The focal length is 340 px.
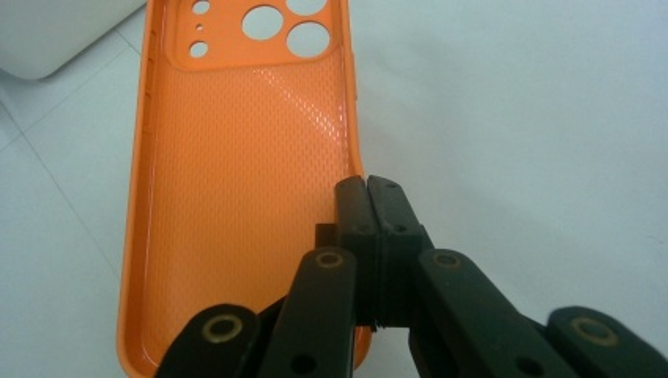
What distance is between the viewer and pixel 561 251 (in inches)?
6.09

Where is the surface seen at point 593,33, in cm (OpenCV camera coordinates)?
(14.5, -8.6, 19.0)

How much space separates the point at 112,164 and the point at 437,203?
0.192 m

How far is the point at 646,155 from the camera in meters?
0.163

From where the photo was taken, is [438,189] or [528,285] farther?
[438,189]

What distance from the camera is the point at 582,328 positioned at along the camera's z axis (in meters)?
0.053

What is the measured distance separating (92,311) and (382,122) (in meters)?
0.185

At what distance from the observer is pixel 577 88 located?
0.590 feet

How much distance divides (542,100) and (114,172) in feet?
0.814

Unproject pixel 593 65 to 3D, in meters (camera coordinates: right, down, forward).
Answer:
(0.140, -0.067, 0.183)

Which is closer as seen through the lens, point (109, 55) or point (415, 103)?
point (415, 103)

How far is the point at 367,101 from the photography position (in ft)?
0.644

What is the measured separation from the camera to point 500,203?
16.6cm

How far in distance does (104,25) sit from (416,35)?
0.702 ft

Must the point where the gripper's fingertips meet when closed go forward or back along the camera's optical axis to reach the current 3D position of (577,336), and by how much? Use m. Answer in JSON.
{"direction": "back", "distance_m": 0.061}

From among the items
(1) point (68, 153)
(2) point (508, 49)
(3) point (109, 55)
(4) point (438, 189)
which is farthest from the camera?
(3) point (109, 55)

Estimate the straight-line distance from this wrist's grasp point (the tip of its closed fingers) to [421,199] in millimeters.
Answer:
70

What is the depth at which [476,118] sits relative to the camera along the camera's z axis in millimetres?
183

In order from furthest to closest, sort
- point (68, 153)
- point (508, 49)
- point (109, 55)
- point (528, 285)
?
point (109, 55) → point (68, 153) → point (508, 49) → point (528, 285)

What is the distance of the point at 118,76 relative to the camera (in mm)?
232

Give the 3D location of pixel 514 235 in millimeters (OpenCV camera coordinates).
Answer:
(85, 22, 160)

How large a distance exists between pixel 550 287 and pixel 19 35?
0.325 meters

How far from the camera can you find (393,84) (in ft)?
0.649

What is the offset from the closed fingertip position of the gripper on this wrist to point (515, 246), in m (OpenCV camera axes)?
(0.076, 0.020, 0.046)

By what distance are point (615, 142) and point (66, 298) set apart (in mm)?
295

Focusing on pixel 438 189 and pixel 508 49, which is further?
pixel 508 49

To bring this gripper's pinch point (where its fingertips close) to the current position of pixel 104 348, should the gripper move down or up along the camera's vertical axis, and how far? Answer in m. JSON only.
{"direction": "down", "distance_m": 0.074}
